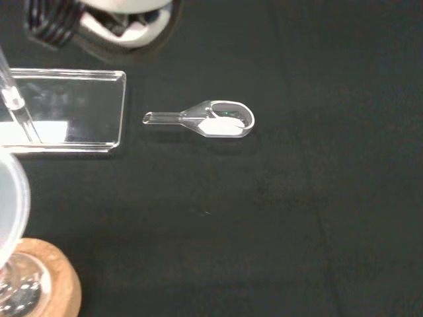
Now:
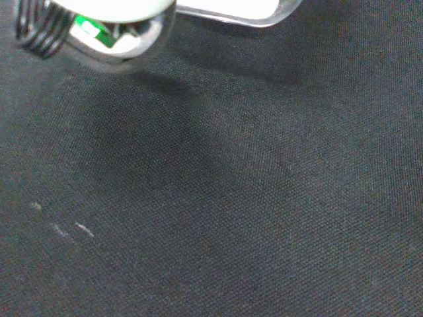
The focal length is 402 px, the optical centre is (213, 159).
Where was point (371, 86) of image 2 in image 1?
[283, 149]
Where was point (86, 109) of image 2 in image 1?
[193, 176]
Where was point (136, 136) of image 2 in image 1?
[212, 182]
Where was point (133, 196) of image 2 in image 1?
[218, 201]
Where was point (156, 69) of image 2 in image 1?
[210, 158]
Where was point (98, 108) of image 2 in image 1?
[197, 175]
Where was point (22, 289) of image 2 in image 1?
[197, 232]
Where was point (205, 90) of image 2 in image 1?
[229, 162]
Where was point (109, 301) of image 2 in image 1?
[222, 230]
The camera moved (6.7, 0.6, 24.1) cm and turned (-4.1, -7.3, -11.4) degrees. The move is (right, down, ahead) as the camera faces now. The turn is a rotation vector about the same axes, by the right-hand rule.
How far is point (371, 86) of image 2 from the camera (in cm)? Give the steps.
Same point in image 1: (283, 149)
Lens distortion: small
Corrected for the turn = (283, 149) rotated by (4.1, 7.3, 11.4) degrees = (341, 139)
Shift in y = 139 - 86 = 53 px
Pixels from centre = 139 - 159 = -20 px
Depth = (focal length * move down - pixels from centre * move ahead) / shift = (402 * 0.6 - (-20) * 24.1) / 53 = (241.2 - (-482)) / 53 = 723.2 / 53 = 13.6 cm
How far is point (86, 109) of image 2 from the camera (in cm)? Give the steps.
Same point in image 1: (193, 176)
Lens distortion: small
Corrected for the turn = (193, 176) rotated by (4.1, 7.3, 11.4) degrees = (244, 148)
Shift in x = 244 - 86 = 158 px
Pixels from centre = 244 - 213 = 31 px
Depth = (focal length * move right - pixels from centre * move ahead) / shift = (402 * 6.7 - 31 * 24.1) / 158 = (2693.4 - 747.1) / 158 = 1946.3 / 158 = 12.3 cm
